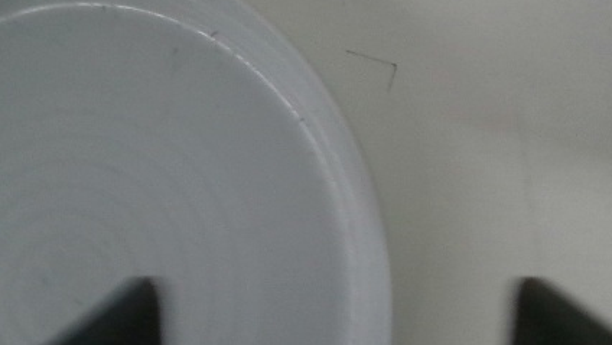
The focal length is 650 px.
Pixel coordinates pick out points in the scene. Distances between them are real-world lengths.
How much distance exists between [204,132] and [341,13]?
4.8 cm

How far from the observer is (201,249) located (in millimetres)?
170

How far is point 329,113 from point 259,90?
0.020m

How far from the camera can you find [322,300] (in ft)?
0.539

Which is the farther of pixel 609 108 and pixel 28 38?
pixel 28 38

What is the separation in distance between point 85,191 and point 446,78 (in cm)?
10.0

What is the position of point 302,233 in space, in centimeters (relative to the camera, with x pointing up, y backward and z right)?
(-1.5, -16.6, -0.1)

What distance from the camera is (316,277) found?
165 mm

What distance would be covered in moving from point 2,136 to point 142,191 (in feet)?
0.147

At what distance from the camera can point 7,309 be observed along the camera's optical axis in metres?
0.178

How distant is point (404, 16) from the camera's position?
0.167 m

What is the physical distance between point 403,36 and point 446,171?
0.118 feet

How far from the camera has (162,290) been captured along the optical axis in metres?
0.171

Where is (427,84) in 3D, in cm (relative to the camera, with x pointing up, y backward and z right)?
(2.2, -16.5, 3.1)

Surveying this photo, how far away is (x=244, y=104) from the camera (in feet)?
0.560

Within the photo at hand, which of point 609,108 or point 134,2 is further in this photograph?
point 134,2

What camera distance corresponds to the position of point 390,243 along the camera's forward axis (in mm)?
164

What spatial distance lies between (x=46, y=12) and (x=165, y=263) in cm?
7.9

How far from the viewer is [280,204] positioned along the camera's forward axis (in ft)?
0.549

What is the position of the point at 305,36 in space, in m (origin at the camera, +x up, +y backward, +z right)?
(0.036, -0.171, 0.000)

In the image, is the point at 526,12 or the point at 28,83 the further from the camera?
the point at 28,83
